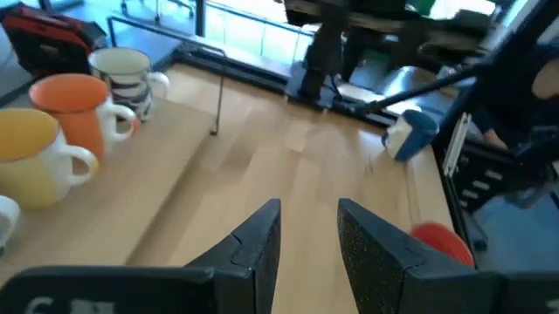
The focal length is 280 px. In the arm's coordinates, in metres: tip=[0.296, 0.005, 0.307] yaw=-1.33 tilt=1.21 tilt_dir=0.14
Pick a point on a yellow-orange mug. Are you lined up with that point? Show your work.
Yellow-orange mug: pixel (37, 177)
Going straight down, the gripper lands: below the image
Offset right in the image ~ -0.240 m
Offset up in the image ~ 0.151 m
Image right, in the arm's axes = (cos(yaw), sin(yaw)) = (cos(-1.33), sin(-1.33)) = (0.238, -0.971)
Image up, in the arm's axes = (-sin(yaw), cos(yaw)) = (0.971, 0.238)
Move = offset right * image right + offset up * image up = -0.240 * (0.238, -0.971) + 0.151 * (0.971, 0.238) = (0.090, 0.269) m
Goal = tip + move = (0.296, 0.005) + (0.090, 0.269) = (0.386, 0.274) m
Distance to move = sqrt(0.090**2 + 0.269**2) = 0.284 m
Lined up (within 0.02 m)? 0.284 >= 0.02, so no
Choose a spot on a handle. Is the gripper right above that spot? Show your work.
Handle: pixel (76, 152)
Going straight down, the gripper lands: below the image
Offset right in the image ~ -0.211 m
Offset up in the image ~ 0.181 m
Image right, in the arm's axes = (cos(yaw), sin(yaw)) = (cos(-1.33), sin(-1.33)) = (0.238, -0.971)
Image up, in the arm's axes = (-sin(yaw), cos(yaw)) = (0.971, 0.238)
Move = offset right * image right + offset up * image up = -0.211 * (0.238, -0.971) + 0.181 * (0.971, 0.238) = (0.126, 0.248) m
Goal = tip + move = (0.296, 0.005) + (0.126, 0.248) = (0.422, 0.253) m
Distance to move = sqrt(0.126**2 + 0.248**2) = 0.278 m
Lined up (within 0.02 m)? 0.278 >= 0.02, so no
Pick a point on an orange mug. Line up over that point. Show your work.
Orange mug: pixel (68, 95)
Going straight down, the gripper lands: below the image
Offset right in the image ~ -0.266 m
Offset up in the image ~ 0.272 m
Image right, in the arm's axes = (cos(yaw), sin(yaw)) = (cos(-1.33), sin(-1.33)) = (0.238, -0.971)
Image up, in the arm's axes = (-sin(yaw), cos(yaw)) = (0.971, 0.238)
Move = offset right * image right + offset up * image up = -0.266 * (0.238, -0.971) + 0.272 * (0.971, 0.238) = (0.201, 0.323) m
Goal = tip + move = (0.296, 0.005) + (0.201, 0.323) = (0.497, 0.328) m
Distance to move = sqrt(0.201**2 + 0.323**2) = 0.380 m
Lined up already (within 0.02 m)? 0.380 >= 0.02, so no
